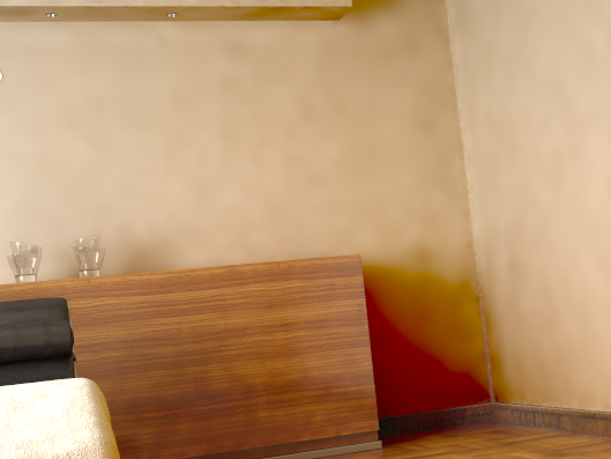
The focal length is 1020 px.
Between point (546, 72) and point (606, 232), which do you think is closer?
point (606, 232)

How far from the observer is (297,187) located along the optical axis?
5187mm

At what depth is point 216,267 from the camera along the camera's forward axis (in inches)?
181

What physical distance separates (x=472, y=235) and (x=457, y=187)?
27cm

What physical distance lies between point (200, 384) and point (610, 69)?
2.19 meters

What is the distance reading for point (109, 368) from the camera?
442cm

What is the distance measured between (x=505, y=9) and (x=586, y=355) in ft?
5.59

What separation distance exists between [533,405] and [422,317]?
74 cm

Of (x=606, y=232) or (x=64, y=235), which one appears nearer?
(x=606, y=232)

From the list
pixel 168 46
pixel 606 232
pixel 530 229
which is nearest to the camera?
pixel 606 232

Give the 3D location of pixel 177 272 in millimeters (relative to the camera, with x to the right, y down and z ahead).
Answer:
(-561, 187, 4540)

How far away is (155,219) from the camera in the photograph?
4.99 meters

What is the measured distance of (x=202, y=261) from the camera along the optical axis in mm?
5020

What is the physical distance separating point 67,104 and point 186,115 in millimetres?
564

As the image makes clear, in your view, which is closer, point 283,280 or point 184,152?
point 283,280

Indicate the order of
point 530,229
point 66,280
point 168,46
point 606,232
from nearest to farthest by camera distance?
point 606,232, point 66,280, point 530,229, point 168,46

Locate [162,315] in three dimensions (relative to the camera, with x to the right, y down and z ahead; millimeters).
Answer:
(-620, 371, 4501)

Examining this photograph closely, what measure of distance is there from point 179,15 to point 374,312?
1774 mm

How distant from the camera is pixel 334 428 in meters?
4.63

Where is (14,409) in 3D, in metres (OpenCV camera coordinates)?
(-0.71, 0.44, 2.54)

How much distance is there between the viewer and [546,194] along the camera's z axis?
4.61 metres

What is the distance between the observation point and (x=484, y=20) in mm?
5094

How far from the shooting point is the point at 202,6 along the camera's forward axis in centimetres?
493
